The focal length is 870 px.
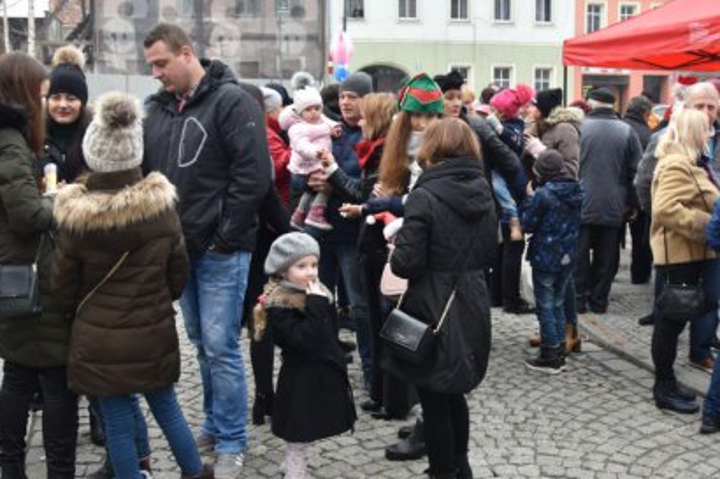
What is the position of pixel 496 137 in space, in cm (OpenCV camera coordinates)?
(88, -66, 558)

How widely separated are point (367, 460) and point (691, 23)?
5150 millimetres

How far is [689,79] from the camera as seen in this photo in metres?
8.82

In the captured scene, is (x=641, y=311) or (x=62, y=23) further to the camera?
(x=62, y=23)

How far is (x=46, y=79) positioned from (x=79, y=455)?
76.6 inches

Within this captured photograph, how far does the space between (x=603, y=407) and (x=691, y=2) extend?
470 centimetres

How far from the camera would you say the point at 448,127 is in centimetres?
389

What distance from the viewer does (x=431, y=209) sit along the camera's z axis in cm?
378

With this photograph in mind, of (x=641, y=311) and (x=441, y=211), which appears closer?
(x=441, y=211)

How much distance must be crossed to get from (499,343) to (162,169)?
132 inches

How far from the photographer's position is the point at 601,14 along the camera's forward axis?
42845mm

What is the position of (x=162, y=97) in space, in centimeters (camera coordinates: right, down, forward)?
(-96, -69, 436)

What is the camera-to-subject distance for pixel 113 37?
121 ft

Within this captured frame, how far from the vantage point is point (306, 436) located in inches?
149

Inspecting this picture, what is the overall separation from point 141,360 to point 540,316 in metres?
3.24

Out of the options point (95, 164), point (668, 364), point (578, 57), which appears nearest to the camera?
point (95, 164)

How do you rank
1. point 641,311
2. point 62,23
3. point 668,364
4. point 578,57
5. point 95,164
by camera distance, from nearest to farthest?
point 95,164 → point 668,364 → point 641,311 → point 578,57 → point 62,23

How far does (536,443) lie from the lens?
469cm

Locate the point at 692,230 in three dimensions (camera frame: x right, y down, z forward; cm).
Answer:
(196, -5, 501)

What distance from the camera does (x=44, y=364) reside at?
12.6ft

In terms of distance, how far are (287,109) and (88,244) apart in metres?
2.69

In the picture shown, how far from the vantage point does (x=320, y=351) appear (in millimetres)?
3768

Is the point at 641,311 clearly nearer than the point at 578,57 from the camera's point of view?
Yes
